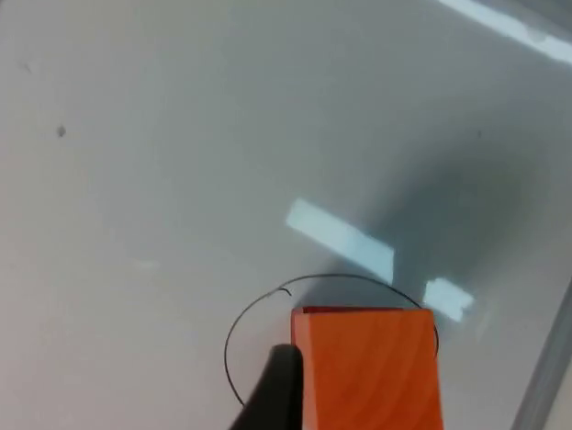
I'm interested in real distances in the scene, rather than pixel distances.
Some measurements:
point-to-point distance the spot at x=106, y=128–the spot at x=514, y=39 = 25.7 centimeters.
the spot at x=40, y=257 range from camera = 31.7 centimeters.
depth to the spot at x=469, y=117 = 34.9 centimeters.
